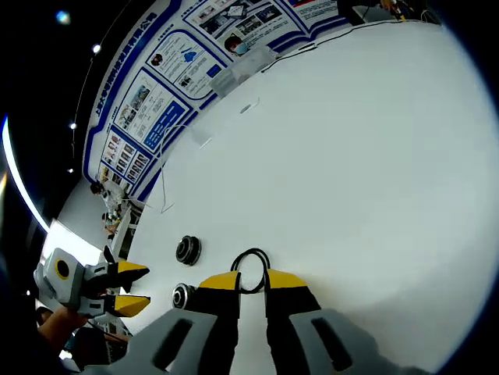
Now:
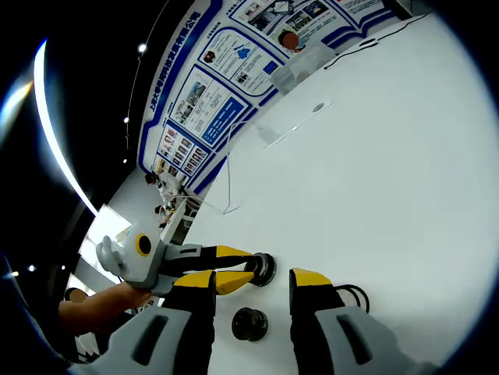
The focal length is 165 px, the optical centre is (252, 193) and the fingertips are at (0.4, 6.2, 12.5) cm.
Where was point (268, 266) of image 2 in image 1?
[193, 246]
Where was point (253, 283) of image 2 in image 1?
[182, 262]
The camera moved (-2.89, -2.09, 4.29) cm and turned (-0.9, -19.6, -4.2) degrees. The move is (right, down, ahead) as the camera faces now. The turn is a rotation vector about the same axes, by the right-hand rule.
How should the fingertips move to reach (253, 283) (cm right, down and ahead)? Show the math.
Match in image 1: (182, 262)
Lens distortion: large, but it mostly cancels out here
Corrected for the turn = (182, 262) rotated by (0.9, 19.6, 4.2) degrees = (238, 251)
Disparity in y = 251 - 283 = -32 px
Pixels from centre = 251 - 193 = 58 px
Depth = (focal length * move down - pixels from centre * move ahead) / disparity = (165 * (-2.09) - 58 * 4.29) / (-32) = (-344.85 - 248.82) / (-32) = -593.67 / (-32) = 18.6 cm
Right of the camera ~ 0.0 cm
Down from the camera ~ 11.4 cm
From the fingertips = (right, down, depth) - fingertips = (0.0, 11.4, 18.6) - (0.4, 6.2, 12.5) = (-0.4, 5.2, 6.1) cm
Between the fingers? no
